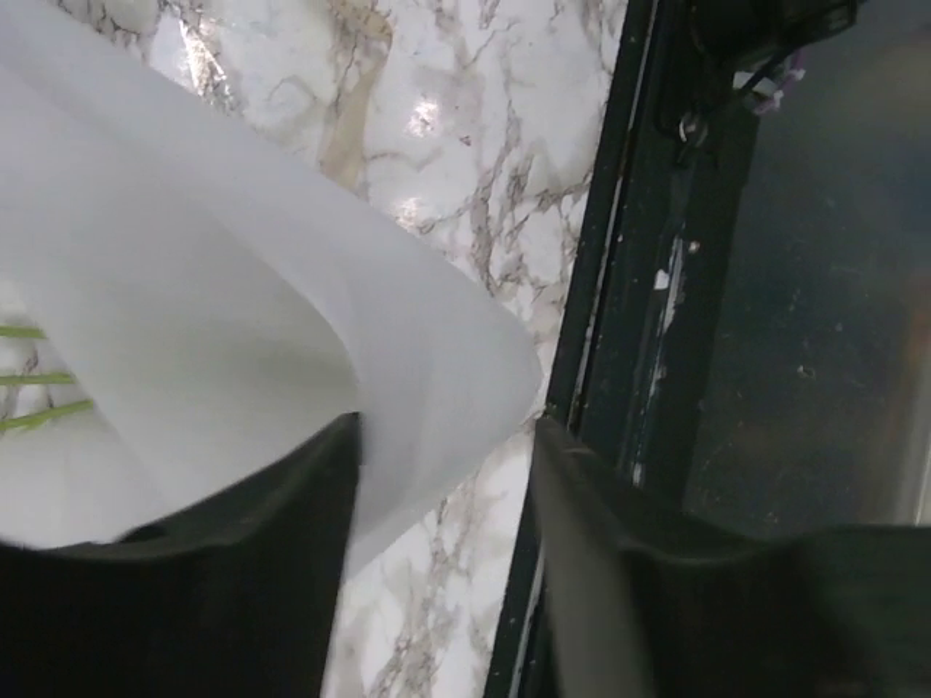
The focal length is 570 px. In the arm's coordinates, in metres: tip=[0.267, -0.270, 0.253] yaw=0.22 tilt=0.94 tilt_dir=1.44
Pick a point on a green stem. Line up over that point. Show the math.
Green stem: at (34, 420)
Spot straight below the gripper: (304, 380)
Offset right in the image ≈ -0.142 m
Offset up in the image ≈ -0.017 m
Image right, in the arm's axes = (cos(yaw), sin(yaw)) = (cos(0.22), sin(0.22)) = (0.976, 0.218)
Image up, in the arm's axes = (-sin(yaw), cos(yaw)) = (-0.218, 0.976)
Move = offset right × image right + offset up × image up = -0.142 × (0.976, 0.218) + (-0.017) × (-0.218, 0.976) = (-0.135, -0.048) m
New position = tip + move = (0.267, -0.270) + (-0.135, -0.048) = (0.132, -0.318) m
Length of the move = √((-0.135)² + (-0.048)²) = 0.143 m
Already lined up (within 0.02 m)? 0.143 ≥ 0.02, so no
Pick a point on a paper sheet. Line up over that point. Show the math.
Paper sheet: at (127, 221)
Spot straight below the gripper: (304, 380)
Offset right in the image ≈ -0.091 m
Offset up in the image ≈ 0.081 m
Image right, in the arm's axes = (cos(yaw), sin(yaw)) = (cos(0.22), sin(0.22)) = (0.976, 0.218)
Image up, in the arm's axes = (-sin(yaw), cos(yaw)) = (-0.218, 0.976)
Move = offset right × image right + offset up × image up = -0.091 × (0.976, 0.218) + 0.081 × (-0.218, 0.976) = (-0.106, 0.059) m
New position = tip + move = (0.267, -0.270) + (-0.106, 0.059) = (0.161, -0.211) m
Length of the move = √((-0.106)² + 0.059²) = 0.121 m
Already lined up (within 0.02 m)? 0.121 ≥ 0.02, so no
